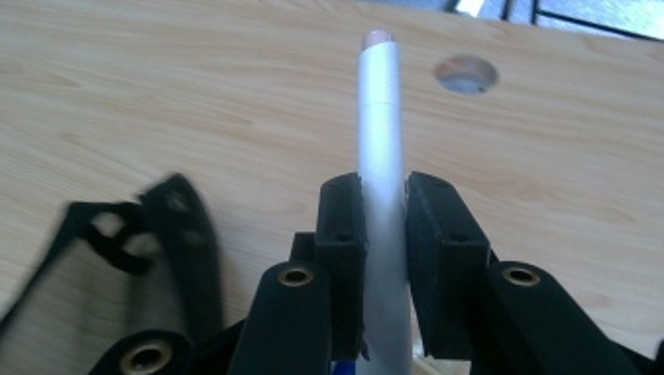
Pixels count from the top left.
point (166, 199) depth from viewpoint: 21cm
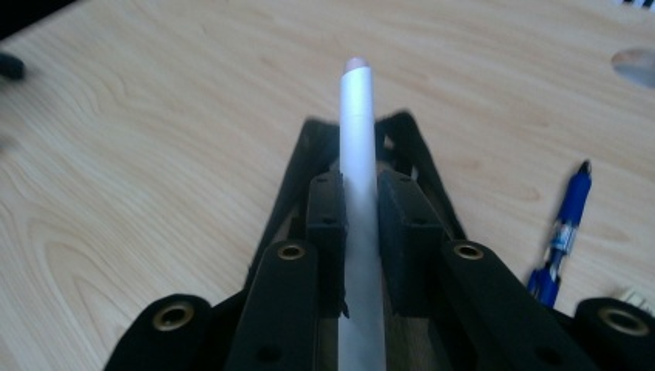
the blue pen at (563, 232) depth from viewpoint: 19cm
